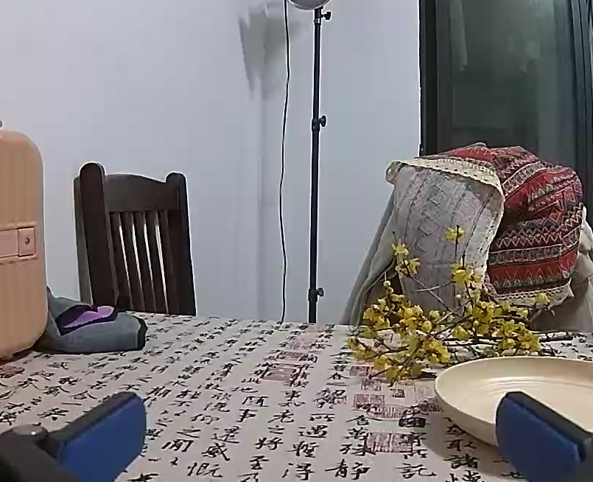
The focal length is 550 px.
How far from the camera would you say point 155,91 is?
125.5 centimetres

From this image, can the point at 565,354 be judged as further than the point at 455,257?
No

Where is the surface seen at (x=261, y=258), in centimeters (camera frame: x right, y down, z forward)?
(-13.2, 6.4, 206.4)

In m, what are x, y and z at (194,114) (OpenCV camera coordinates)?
(-0.284, -0.349, 1.481)

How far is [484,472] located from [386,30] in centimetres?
197.6

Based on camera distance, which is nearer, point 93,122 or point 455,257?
point 93,122

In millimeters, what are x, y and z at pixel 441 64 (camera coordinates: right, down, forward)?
(583, -722, 2113)

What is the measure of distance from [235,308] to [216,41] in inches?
34.58

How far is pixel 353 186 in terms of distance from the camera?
203.5cm

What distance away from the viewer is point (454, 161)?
125.3 cm

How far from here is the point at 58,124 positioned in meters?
0.884

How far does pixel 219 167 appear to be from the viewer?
170.6 cm

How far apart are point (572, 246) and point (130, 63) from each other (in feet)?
3.503

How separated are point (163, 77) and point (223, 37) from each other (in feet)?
1.539

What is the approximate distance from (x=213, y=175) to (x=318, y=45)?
645 mm

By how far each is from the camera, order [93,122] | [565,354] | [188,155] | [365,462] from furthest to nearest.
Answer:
1. [188,155]
2. [93,122]
3. [565,354]
4. [365,462]

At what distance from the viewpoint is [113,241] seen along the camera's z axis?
1024 mm

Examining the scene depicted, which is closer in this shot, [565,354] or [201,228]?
[565,354]

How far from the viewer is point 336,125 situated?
204.7 centimetres

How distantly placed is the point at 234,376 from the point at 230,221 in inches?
51.14

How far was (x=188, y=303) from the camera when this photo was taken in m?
1.303

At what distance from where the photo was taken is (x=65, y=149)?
2.984ft

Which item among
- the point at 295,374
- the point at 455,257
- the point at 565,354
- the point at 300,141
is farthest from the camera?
the point at 300,141
